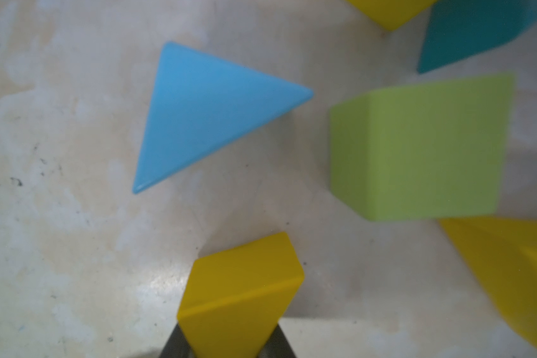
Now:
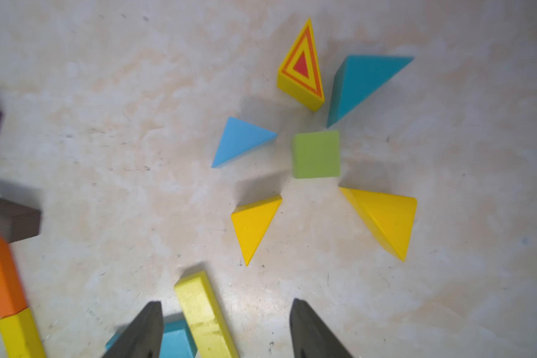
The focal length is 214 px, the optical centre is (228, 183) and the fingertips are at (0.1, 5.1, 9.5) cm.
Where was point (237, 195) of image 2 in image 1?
[210, 232]
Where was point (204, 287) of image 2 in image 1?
out of view
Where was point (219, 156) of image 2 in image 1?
[146, 165]
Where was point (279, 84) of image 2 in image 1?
out of view
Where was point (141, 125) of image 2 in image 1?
out of view
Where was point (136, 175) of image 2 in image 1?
out of view
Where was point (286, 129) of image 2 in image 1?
[319, 78]
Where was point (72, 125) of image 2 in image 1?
out of view
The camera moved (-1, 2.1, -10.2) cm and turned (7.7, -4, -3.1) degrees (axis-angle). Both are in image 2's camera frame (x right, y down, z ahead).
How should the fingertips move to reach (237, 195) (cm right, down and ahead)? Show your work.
Same point in image 1: (210, 232)
Lens distortion: small
With the camera's turn undone = (210, 232) rotated by (-7.7, 4, 3.1) degrees = (221, 262)
Shift in y = 262 − 195 = 67 px
Pixels from centre = 262 − 183 = 79 px
Depth = (focal length × move down − pixels from centre × move ahead) / shift = (214 × 2.1 − 79 × (-10.2)) / 67 = (449.4 − (-805.8)) / 67 = 1255.2 / 67 = 18.7 cm
Right of the camera = (x − centre x) × depth / focal length = (237 − 228) × 18.7 / 214 = 0.8 cm
Down from the camera = (y − centre y) × depth / focal length = (195 − 183) × 18.7 / 214 = 1.0 cm
From the fingertips = (right, down, depth) − fingertips = (0.8, 1.0, 18.7) − (0.1, 5.1, 9.5) = (0.7, -4.1, 9.2) cm
If I closed now, would that point be between the fingertips? no
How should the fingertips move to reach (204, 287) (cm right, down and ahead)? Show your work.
Same point in image 1: out of view, so can't triangulate
Estimated depth ≈ 18.8 cm
Right of the camera ≈ -2.1 cm
Down from the camera ≈ 8.4 cm
From the fingertips = (right, down, depth) − fingertips = (-2.1, 8.4, 18.8) − (0.1, 5.1, 9.5) = (-2.2, 3.3, 9.3) cm
If I closed now, would that point be between the fingertips? no
